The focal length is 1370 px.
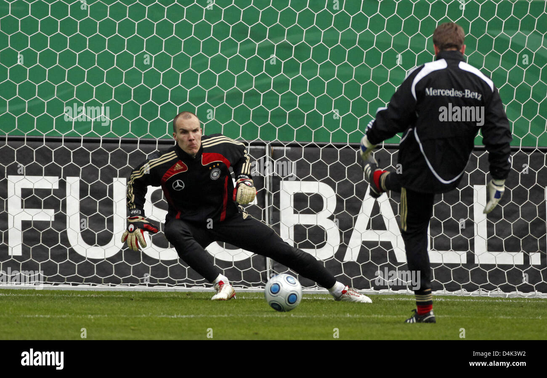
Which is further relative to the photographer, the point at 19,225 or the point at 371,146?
the point at 19,225

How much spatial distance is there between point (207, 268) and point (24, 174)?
2319 millimetres

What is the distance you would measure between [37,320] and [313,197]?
4.69 m

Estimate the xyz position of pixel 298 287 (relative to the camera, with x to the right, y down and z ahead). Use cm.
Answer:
(15, 57, 789)

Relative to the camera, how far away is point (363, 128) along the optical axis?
43.4ft

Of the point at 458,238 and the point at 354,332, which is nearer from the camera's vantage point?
the point at 354,332

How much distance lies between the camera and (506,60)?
13.3 meters

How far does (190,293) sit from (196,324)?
4.04 m

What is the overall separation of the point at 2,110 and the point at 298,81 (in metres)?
2.81

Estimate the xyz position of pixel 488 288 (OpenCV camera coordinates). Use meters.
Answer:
(1.73, 0.80, 11.07)

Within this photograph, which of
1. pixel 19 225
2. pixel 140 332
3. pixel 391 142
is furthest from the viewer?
pixel 391 142

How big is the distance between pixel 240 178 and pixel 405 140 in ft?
7.61

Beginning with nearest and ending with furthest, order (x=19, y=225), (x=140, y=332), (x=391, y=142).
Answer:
(x=140, y=332), (x=19, y=225), (x=391, y=142)

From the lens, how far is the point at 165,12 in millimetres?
13031

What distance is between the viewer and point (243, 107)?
12969 mm

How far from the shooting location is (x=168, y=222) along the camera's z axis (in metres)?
9.37

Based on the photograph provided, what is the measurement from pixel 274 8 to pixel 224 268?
313 centimetres

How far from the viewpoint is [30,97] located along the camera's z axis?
506 inches

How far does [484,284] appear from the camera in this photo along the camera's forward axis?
11.1 metres

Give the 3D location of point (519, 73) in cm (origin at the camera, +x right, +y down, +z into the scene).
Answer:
(239, -112, 1333)

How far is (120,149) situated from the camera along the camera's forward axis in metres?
11.0

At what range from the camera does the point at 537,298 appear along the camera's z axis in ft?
35.3
